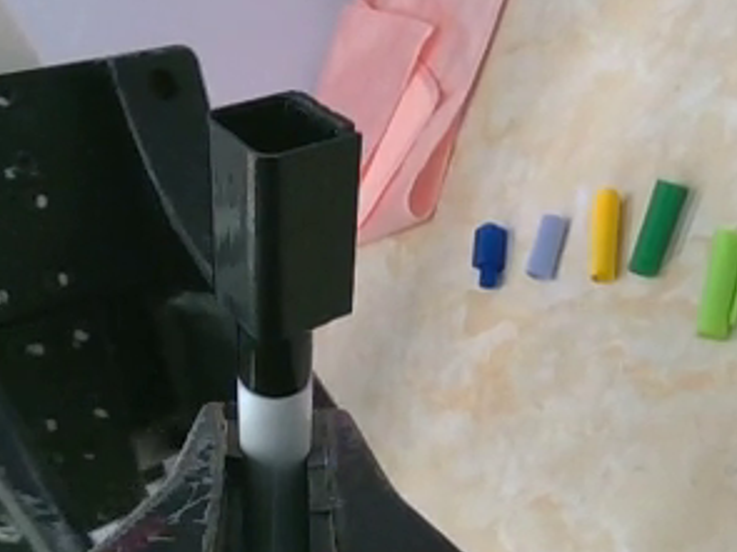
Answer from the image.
how far is the spot at (348,73) from the spot at (718,3) in real life
Answer in inches. Leave out the unit.
15.3

Tell me how much more distant the spot at (668,166) is than the spot at (208,288). Answer in inches. Leave out the unit.
9.1

I want to know how far the spot at (348,73) is from the camera. Answer in inches. Leave out the unit.
31.0

How far is the spot at (148,271) to the spot at (668,166), in inches? Leave out the unit.
11.1

